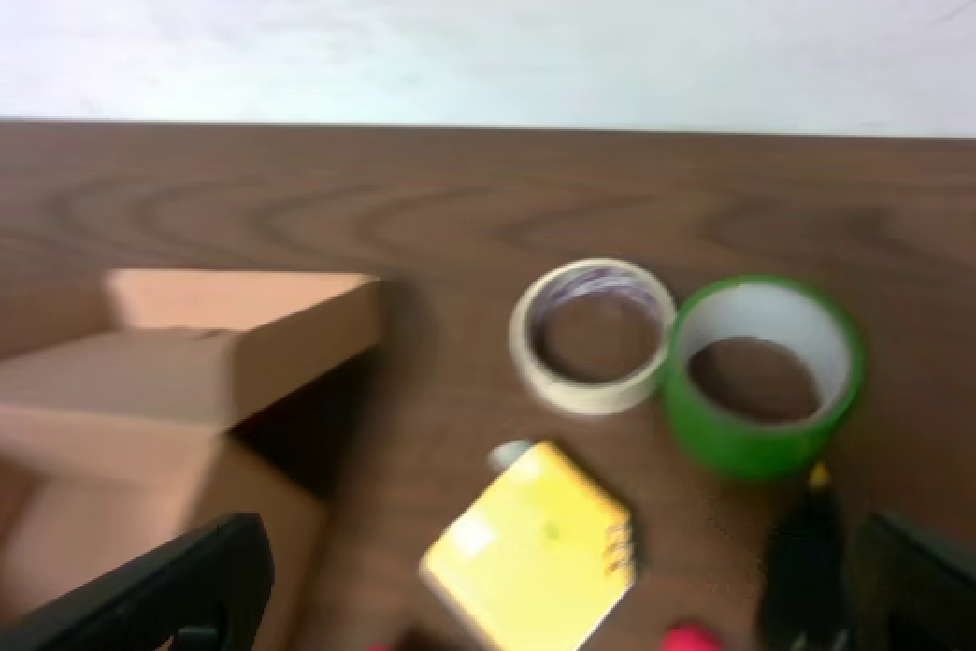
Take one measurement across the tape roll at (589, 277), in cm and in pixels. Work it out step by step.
Real size ≈ 9.2 cm
Opposite edges: (570, 410), (606, 259)
Size in the image = √((606 − 570)² + (410 − 259)²) = 155 px
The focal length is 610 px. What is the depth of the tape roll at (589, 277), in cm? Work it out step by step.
Depth = focal length × real size ÷ size in the image = 610 × 9.2 ÷ 155 = 36.2 cm
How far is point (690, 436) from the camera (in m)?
0.302
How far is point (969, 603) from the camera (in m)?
0.067
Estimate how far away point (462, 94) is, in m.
0.455
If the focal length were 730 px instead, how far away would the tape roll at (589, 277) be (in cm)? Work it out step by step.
Depth = focal length × real size ÷ size in the image = 730 × 9.2 ÷ 155 = 43.3 cm
